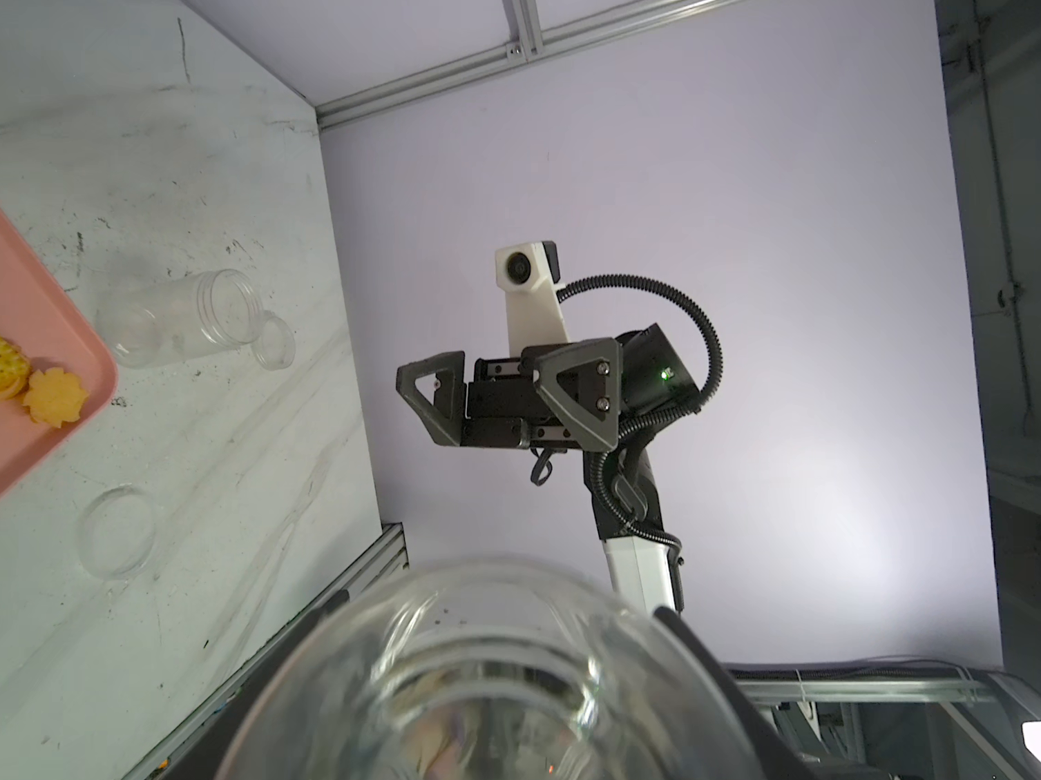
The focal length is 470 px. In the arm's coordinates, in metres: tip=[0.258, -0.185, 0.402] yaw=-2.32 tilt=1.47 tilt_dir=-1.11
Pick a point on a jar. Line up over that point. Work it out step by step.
Jar: at (488, 680)
Where the gripper would land: (494, 633)
Error right in the image ~ -0.015 m
Error up in the image ~ -0.010 m
Image right, in the arm's axes = (cos(yaw), sin(yaw)) = (cos(-2.32), sin(-2.32)) = (-0.681, -0.732)
Image up, in the arm's axes = (-sin(yaw), cos(yaw)) = (0.732, -0.681)
Move = error right * image right + error up * image up = -0.015 * (-0.681, -0.732) + (-0.010) * (0.732, -0.681) = (0.003, 0.018) m
New position = tip + move = (0.258, -0.185) + (0.003, 0.018) = (0.261, -0.167) m
Length of the move = sqrt(0.003**2 + 0.018**2) = 0.018 m
Lined up before the move (within 0.02 m)? 0.018 < 0.02, so yes
